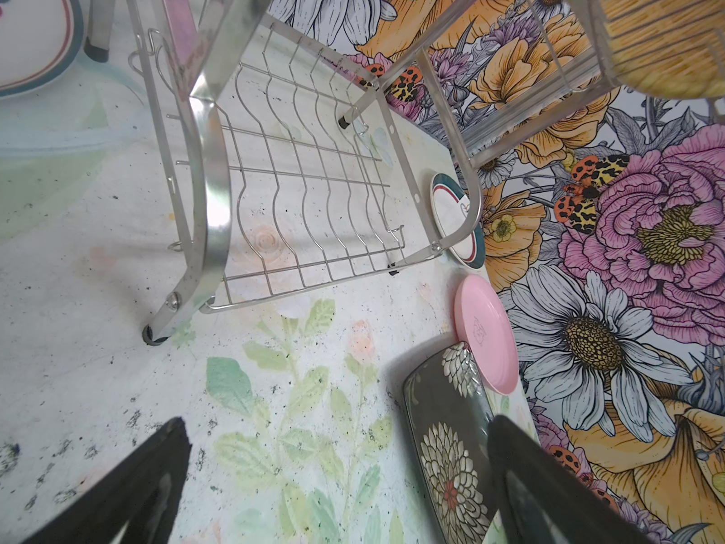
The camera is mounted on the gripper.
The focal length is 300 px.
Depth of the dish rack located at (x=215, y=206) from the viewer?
Somewhere near 12.0 cm.
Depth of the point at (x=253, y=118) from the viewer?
Somewhere near 32.5 cm.
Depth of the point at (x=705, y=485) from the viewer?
Somewhere near 55.7 cm.
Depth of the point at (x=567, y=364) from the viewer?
Somewhere near 68.9 cm.
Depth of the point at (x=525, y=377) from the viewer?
Somewhere near 73.8 cm.
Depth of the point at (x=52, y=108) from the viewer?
Somewhere near 20.3 cm.
